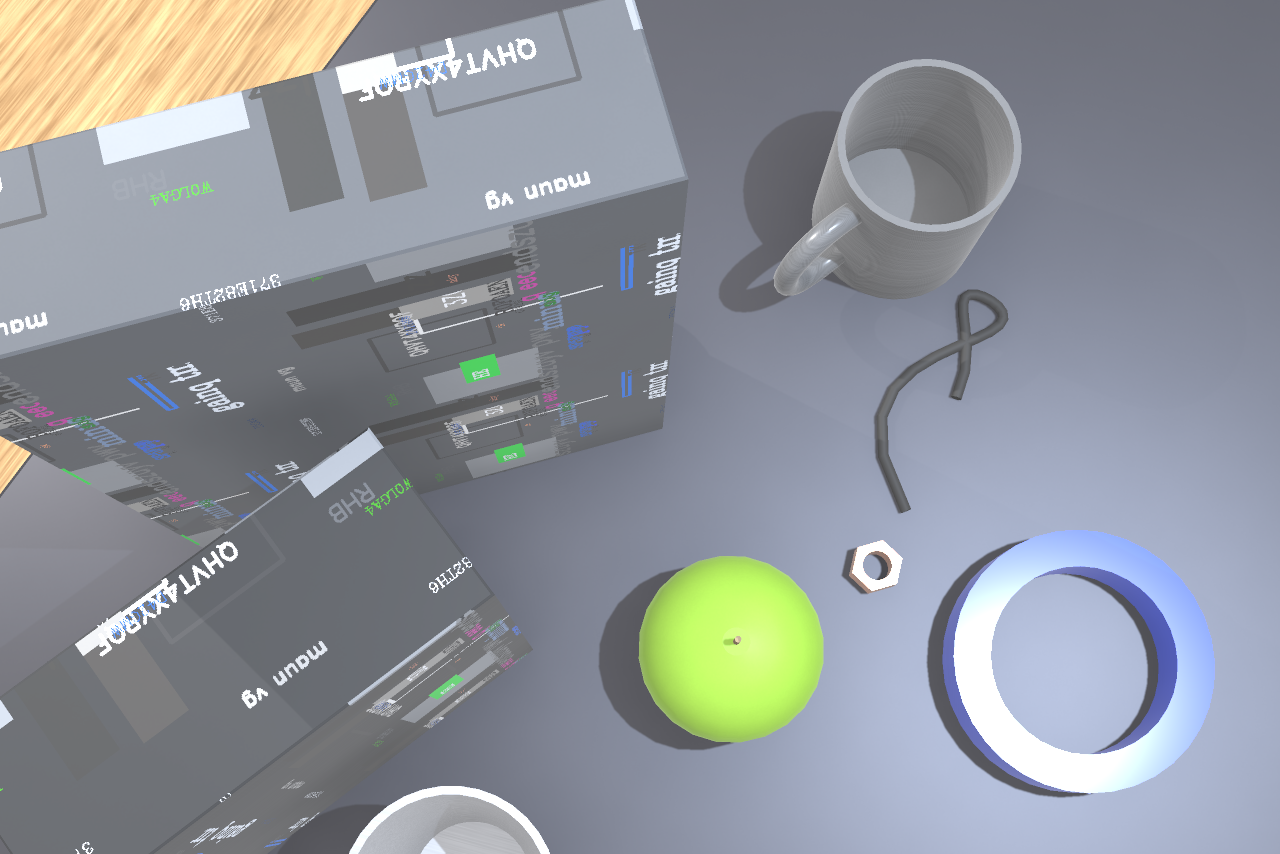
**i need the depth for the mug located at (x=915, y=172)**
Approximately 0.722 m

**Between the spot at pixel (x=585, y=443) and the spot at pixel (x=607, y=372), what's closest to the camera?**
The spot at pixel (x=607, y=372)

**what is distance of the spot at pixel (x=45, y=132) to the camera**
Approximately 1.620 m

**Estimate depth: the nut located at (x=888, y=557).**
Approximately 0.680 m

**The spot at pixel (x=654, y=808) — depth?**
Approximately 0.666 m

